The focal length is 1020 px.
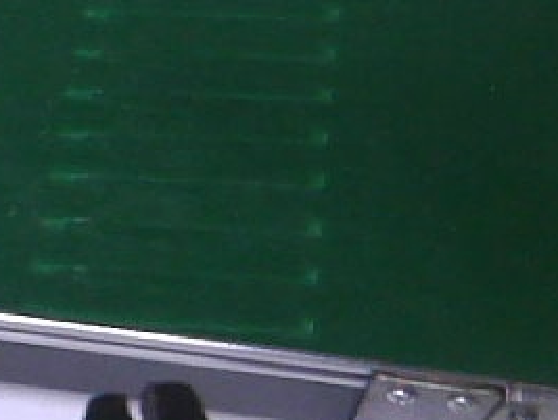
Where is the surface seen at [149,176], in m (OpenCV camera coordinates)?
(-0.037, -0.010, 0.295)

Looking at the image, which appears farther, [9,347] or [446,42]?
[446,42]

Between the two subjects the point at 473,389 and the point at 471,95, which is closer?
the point at 473,389

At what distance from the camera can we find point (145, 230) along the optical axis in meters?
0.288

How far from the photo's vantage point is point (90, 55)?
12.21 inches

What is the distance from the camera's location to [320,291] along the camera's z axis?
0.931 ft

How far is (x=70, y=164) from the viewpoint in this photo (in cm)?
29.5

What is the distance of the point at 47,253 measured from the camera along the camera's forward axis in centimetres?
28.3

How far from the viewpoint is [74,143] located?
0.977ft

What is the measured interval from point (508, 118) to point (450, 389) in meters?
0.083

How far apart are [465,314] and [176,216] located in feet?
0.271

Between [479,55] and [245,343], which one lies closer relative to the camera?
[245,343]

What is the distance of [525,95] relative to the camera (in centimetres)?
31.2

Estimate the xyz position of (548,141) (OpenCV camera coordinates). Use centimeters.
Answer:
(7.6, -2.0, 30.7)

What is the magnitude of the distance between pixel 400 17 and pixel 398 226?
6.9cm

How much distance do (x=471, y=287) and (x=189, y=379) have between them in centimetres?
8.7

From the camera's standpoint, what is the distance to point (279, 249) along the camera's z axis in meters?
0.288

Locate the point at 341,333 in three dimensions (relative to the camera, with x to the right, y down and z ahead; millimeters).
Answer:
(16, 33, 279)

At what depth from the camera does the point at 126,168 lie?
0.296 m

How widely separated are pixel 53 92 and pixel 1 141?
0.072 ft

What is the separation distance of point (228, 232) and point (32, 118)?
70 millimetres
